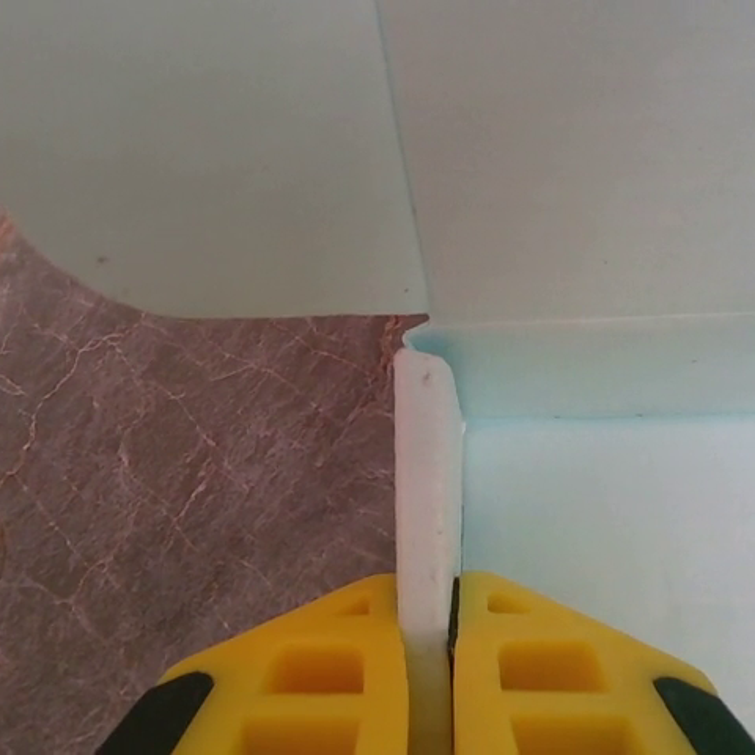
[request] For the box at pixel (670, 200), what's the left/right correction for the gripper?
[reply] 2.6 centimetres right.
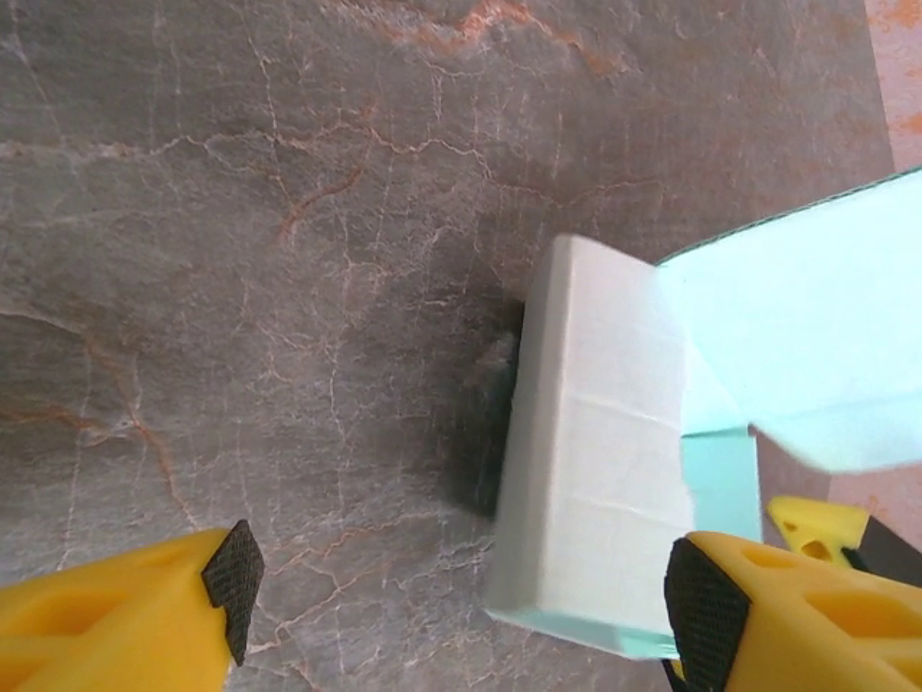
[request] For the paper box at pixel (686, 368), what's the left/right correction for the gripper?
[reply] 6.6 centimetres right.
